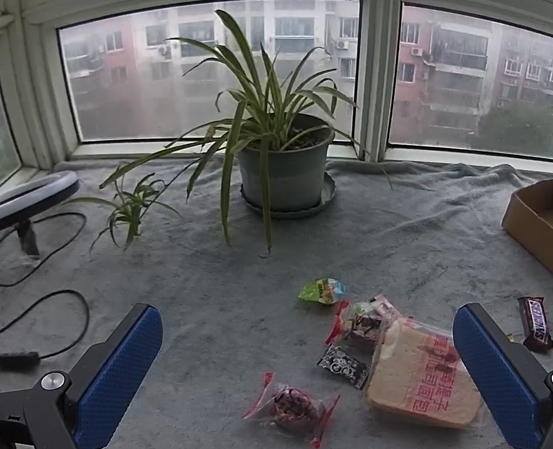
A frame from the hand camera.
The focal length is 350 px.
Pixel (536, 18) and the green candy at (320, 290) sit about 58 cm from each other.
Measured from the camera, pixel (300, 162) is 45 cm away.
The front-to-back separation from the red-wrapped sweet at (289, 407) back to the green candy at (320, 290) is 12 cm.
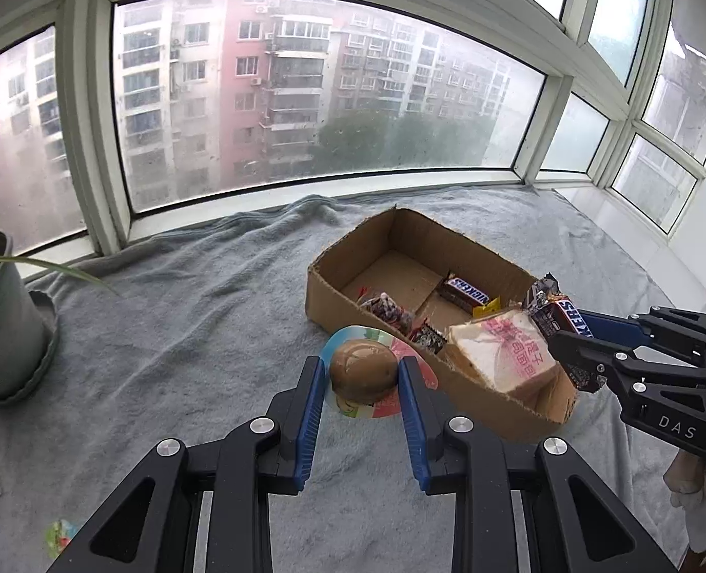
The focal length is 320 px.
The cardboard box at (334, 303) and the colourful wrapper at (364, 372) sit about 15 cm from each other.
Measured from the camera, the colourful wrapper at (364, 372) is 10 cm away.
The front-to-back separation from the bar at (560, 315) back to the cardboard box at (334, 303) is 9 cm.
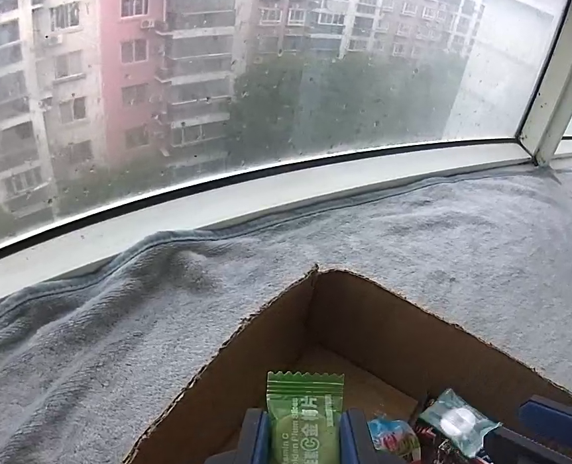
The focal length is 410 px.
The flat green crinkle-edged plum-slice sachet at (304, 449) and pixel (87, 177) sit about 25 cm from each other.
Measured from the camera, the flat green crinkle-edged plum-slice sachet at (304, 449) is 11 cm away.
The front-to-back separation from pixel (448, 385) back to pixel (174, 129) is 10 cm.
